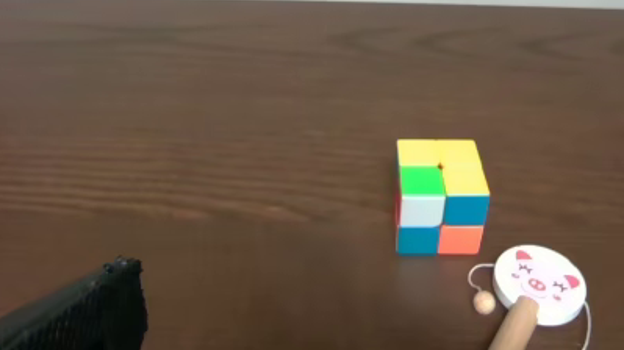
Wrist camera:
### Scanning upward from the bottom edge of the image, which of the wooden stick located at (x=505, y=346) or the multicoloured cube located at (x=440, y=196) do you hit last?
the multicoloured cube

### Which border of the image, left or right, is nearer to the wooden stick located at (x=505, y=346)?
right

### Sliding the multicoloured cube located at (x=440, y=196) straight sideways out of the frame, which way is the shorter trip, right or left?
right

